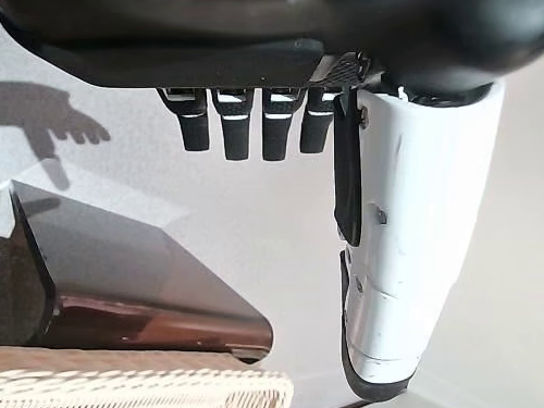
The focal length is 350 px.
true distance the dark flat board located at (121, 286) to the surface at (190, 222) (centimeters)	37.5
the surface at (232, 317) distance from the surface at (471, 308) (centimeters)	106.2
camera distance difference the surface at (311, 344) vs the surface at (232, 317) (centimeters)	62.5
